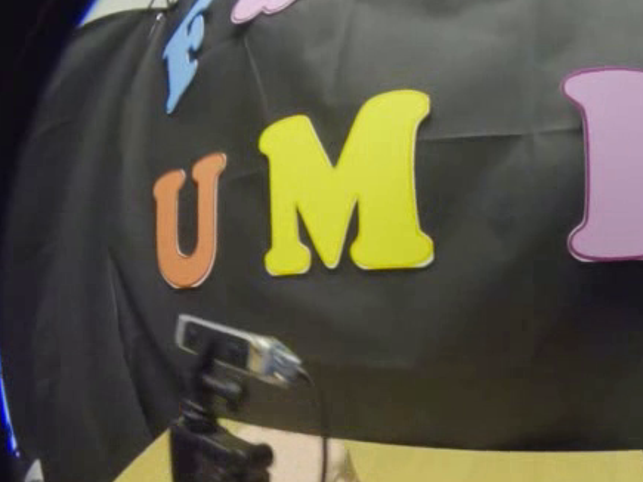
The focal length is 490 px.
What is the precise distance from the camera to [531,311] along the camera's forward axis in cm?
68.0

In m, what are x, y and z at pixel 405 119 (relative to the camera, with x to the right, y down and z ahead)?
(0.118, -0.225, 0.770)

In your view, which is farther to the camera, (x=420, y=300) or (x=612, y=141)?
(x=420, y=300)

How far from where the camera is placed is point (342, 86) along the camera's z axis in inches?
32.95

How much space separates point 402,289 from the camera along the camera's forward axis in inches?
30.99

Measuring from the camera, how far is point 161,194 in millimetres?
1113

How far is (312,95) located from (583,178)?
508 mm

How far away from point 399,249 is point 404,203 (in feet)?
0.27

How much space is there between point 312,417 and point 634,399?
2.049 ft

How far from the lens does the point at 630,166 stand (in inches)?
22.99

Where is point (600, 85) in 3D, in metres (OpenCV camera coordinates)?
(0.363, -0.283, 0.600)

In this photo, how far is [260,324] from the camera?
0.97 meters

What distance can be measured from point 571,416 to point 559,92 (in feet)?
1.96

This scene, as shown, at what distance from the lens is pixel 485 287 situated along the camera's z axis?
0.70 meters

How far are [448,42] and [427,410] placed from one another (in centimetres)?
72.0

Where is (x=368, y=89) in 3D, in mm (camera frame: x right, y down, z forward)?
(55, -294, 809)

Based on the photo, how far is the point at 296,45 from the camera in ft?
2.98

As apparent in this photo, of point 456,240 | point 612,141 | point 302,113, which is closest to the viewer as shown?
point 612,141

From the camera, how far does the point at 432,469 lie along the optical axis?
730 mm

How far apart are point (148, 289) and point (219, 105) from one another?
0.50 meters

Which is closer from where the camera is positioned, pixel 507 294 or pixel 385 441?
pixel 507 294

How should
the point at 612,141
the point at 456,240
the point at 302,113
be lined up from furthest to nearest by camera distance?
1. the point at 302,113
2. the point at 456,240
3. the point at 612,141

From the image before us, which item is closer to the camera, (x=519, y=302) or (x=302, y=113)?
(x=519, y=302)
